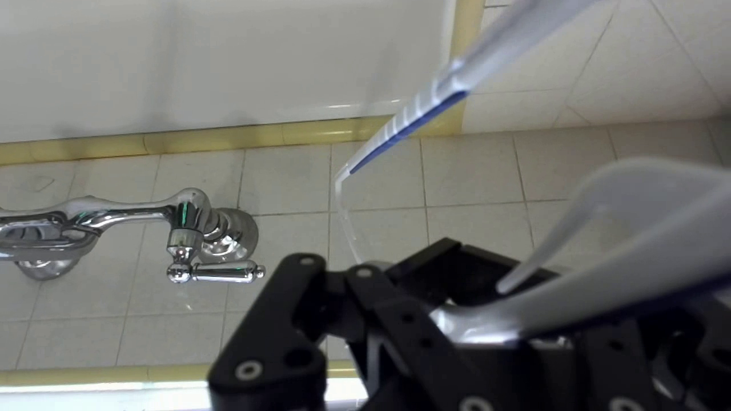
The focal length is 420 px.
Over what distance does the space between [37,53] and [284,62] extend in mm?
244

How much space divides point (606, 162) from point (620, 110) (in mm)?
61

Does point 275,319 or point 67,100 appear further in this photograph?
point 67,100

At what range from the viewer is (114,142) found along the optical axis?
52.5cm

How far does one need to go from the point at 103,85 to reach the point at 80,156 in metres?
0.12

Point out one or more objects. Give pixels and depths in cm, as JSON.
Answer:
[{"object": "chrome faucet", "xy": [137, 214], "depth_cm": 38.6}]

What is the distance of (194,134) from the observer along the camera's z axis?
51.7cm

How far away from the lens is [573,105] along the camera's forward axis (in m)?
0.47

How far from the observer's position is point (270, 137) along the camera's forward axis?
0.52 meters

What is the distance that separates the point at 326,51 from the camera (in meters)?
0.42

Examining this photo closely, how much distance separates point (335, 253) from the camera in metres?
0.46

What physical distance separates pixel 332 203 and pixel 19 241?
30.3cm

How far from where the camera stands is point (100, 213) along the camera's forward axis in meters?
0.38

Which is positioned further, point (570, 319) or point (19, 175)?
point (19, 175)

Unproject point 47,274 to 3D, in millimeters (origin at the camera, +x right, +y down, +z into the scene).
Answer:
(-359, 75, 470)

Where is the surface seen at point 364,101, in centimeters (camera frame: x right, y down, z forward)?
(-0.4, -12.4, 48.8)

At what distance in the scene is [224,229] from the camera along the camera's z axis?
432 millimetres

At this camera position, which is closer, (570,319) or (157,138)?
(570,319)
